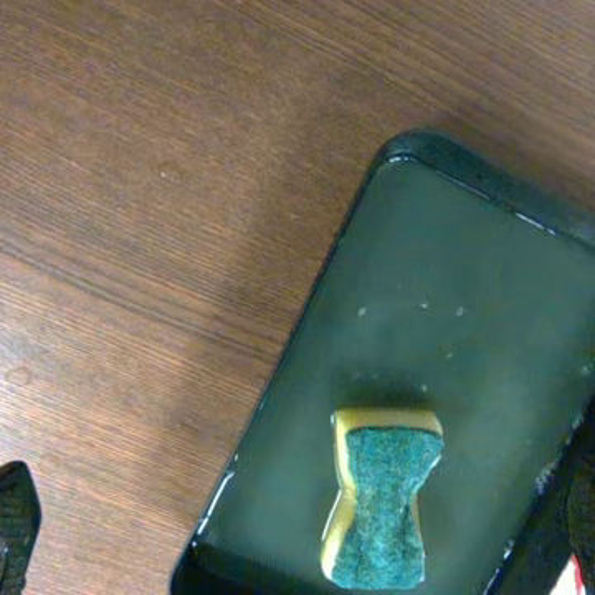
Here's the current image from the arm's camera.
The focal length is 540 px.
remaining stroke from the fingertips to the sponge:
0.143 metres.
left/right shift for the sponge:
Right 0.042 metres.
